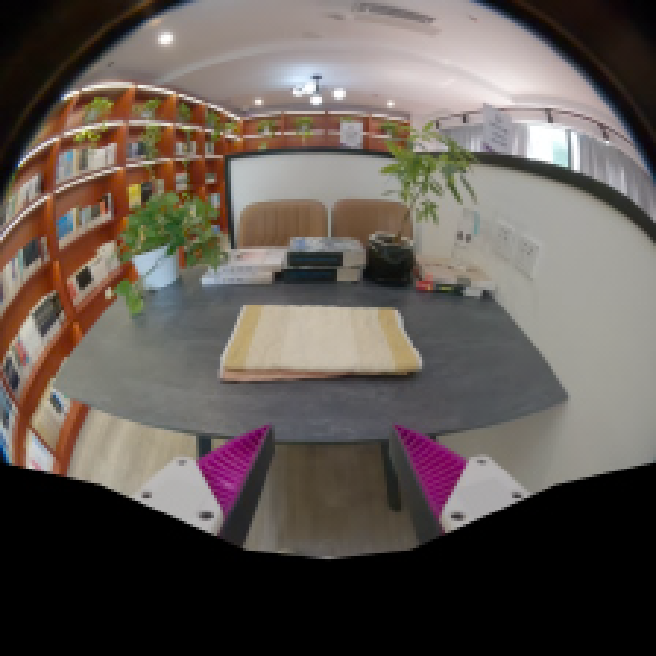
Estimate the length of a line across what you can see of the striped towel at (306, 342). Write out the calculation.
Real size ≈ 32.4 cm
Opposite edges: (229, 342), (411, 342)
Apparent size = 411 − 229 = 182 px
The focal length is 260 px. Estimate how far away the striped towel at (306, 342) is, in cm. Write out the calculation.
Depth = focal length × real size / apparent size = 260 × 32.4 / 182 = 46.3 cm
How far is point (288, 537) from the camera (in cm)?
69.1
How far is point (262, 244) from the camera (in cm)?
112.3
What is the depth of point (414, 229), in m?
1.30
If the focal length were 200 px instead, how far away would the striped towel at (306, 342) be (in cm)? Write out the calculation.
Depth = focal length × real size / apparent size = 200 × 32.4 / 182 = 35.6 cm
